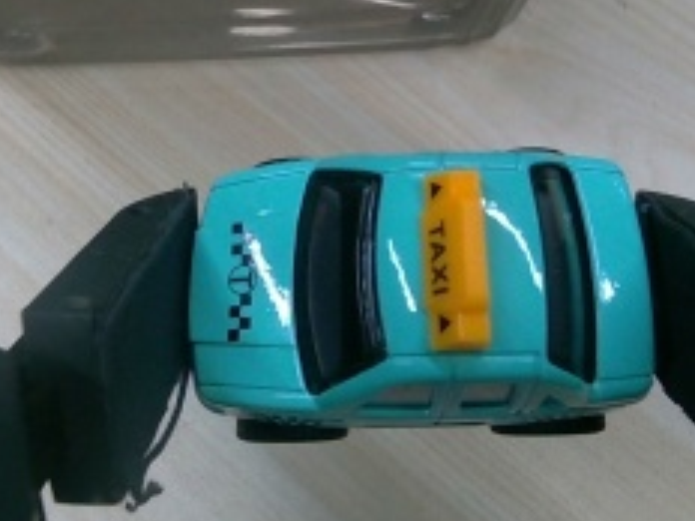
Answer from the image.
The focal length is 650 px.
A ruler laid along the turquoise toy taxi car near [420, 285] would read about 0.057 m.
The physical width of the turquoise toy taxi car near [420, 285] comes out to 0.034 m.
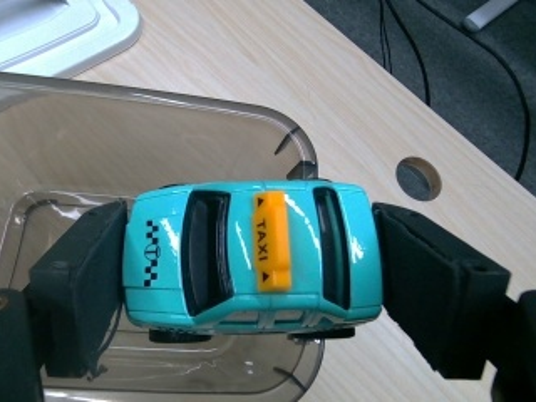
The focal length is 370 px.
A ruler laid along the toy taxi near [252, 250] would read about 0.058 m.
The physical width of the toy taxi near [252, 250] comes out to 0.034 m.
